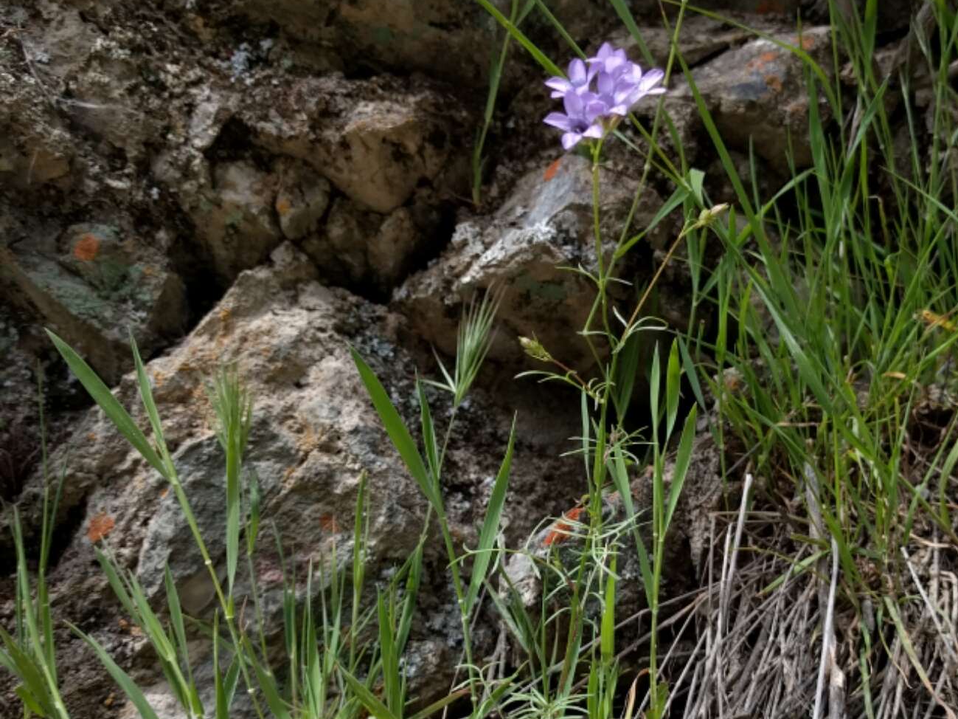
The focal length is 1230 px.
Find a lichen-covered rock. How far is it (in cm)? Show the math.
Pixel: (287, 480)
Endpoints: (60, 612), (478, 394)
Span in pixels = √((478 - 60)² + (612 - 394)²) = 471 px
True span ≈ 15.4 cm
Distance = focal length × true span / span in pixels = 1230 × 15.4 / 471 = 40.2 cm
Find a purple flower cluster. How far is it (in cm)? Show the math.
Pixel: (599, 93)
Endpoints: (554, 126), (658, 68)
Span in pixels = √((658 - 554)² + (126 - 68)²) = 119 px
True span ≈ 3.3 cm
Distance = focal length × true span / span in pixels = 1230 × 3.3 / 119 = 34.1 cm
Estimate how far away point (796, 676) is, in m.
0.344
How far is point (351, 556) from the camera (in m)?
0.395
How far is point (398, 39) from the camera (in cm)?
44.6
